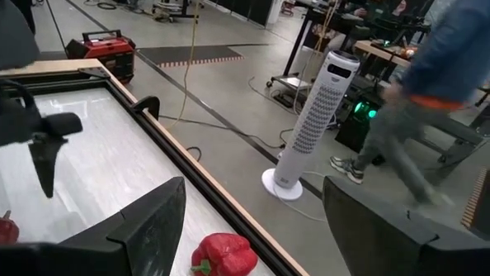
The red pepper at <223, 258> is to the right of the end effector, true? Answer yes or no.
no
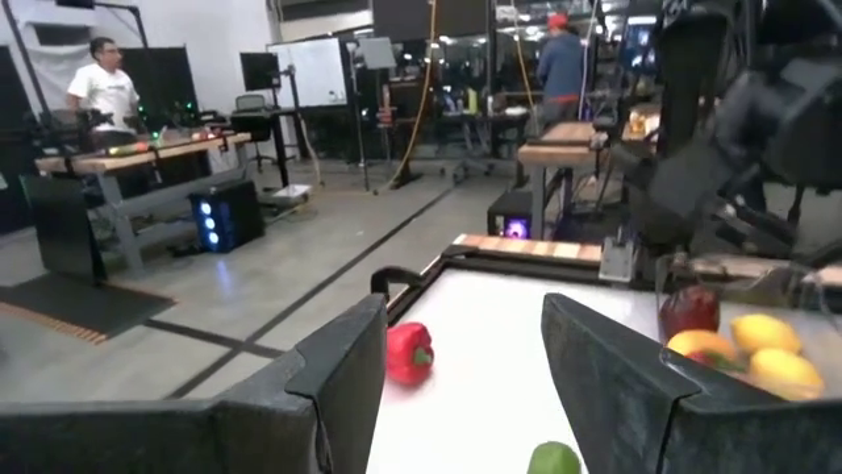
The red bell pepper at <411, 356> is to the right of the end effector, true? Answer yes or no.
no
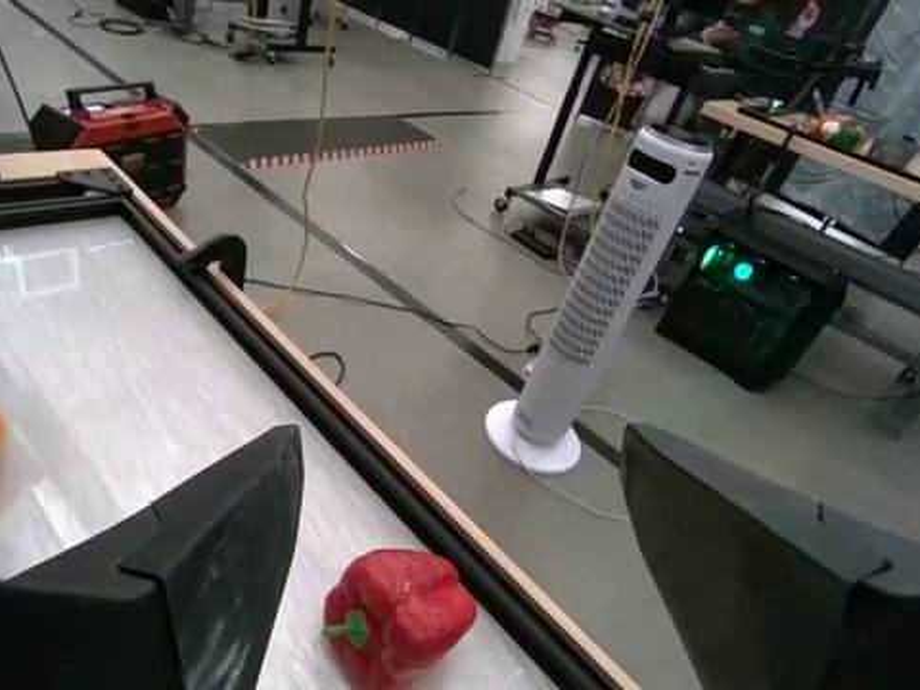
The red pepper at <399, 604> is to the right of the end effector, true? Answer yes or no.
no
